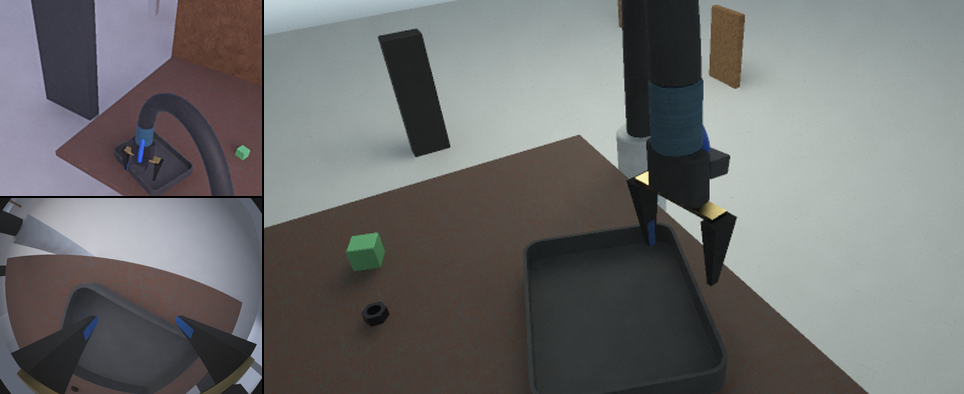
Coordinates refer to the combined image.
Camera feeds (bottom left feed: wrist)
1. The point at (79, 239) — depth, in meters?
0.716 m
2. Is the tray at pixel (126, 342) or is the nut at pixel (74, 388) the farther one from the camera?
the nut
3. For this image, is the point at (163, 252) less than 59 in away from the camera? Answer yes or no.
yes
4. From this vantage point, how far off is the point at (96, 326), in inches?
5.6 in
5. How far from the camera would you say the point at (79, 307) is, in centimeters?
13.5 cm
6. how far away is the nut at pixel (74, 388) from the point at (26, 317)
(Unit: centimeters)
27.8 cm
